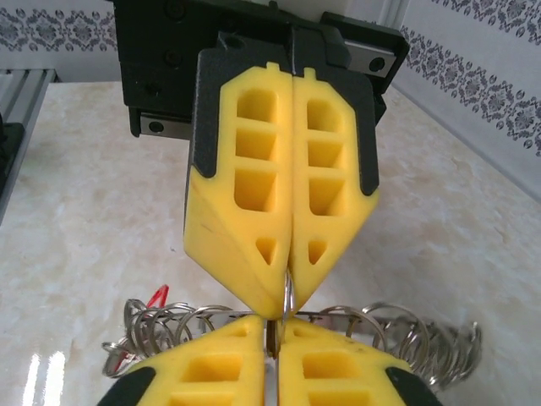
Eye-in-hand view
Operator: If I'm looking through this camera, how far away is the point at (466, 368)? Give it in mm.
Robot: 294 mm
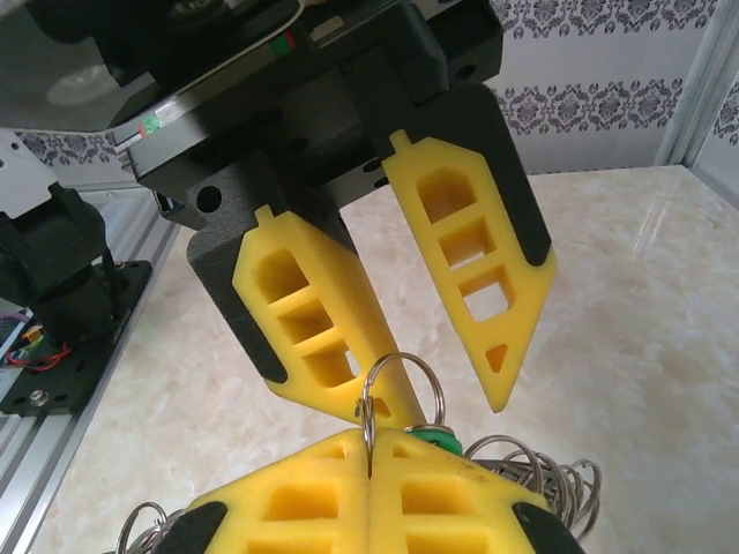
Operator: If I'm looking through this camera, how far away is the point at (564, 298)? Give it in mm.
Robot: 456 mm
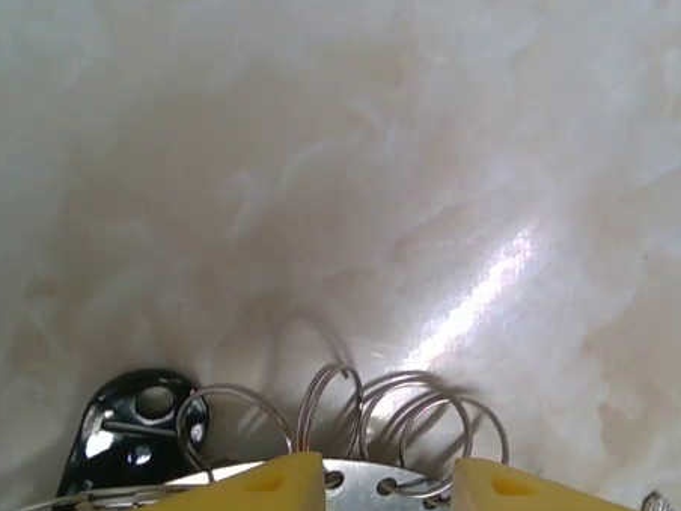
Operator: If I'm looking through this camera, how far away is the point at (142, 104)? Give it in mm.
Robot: 100 mm
